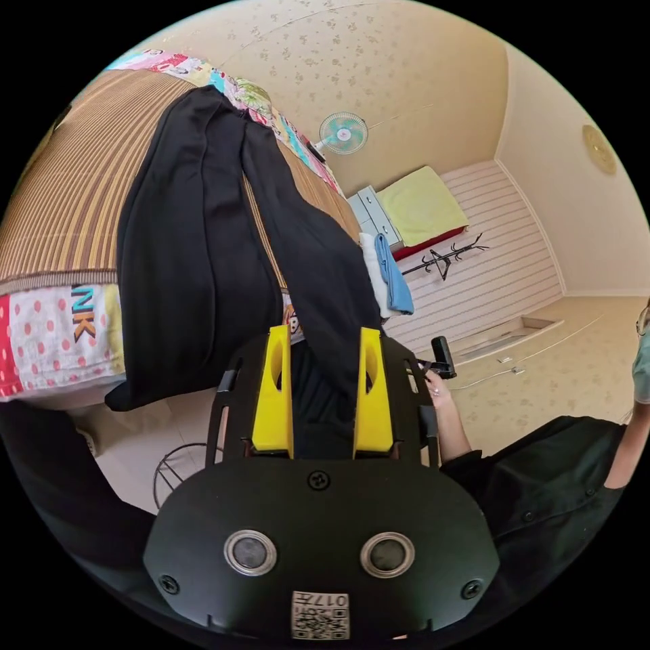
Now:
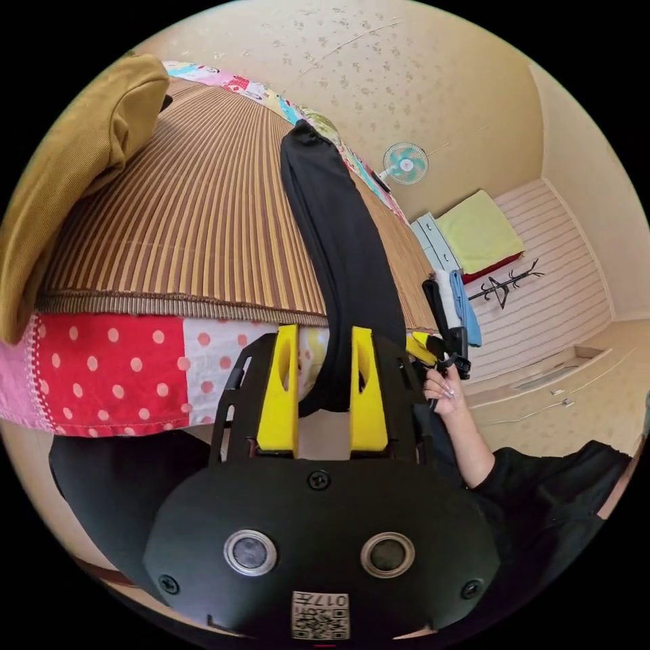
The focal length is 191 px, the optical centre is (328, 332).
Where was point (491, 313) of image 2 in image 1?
[432, 285]
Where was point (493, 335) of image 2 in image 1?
[435, 306]
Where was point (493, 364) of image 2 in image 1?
[436, 335]
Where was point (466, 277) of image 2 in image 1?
[406, 250]
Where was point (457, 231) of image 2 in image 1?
[398, 204]
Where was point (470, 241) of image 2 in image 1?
[412, 214]
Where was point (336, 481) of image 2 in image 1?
on the gripper
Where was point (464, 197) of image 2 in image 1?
[408, 171]
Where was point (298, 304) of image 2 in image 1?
[93, 262]
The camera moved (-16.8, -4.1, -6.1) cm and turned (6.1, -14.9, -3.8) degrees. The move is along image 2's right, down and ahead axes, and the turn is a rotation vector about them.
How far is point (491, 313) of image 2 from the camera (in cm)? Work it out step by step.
Match in image 1: (432, 285)
Lens distortion: too large to triangulate
Depth ≈ 210.1 cm
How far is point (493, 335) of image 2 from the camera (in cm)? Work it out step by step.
Match in image 1: (435, 306)
Lens distortion: too large to triangulate
Depth ≈ 210.4 cm
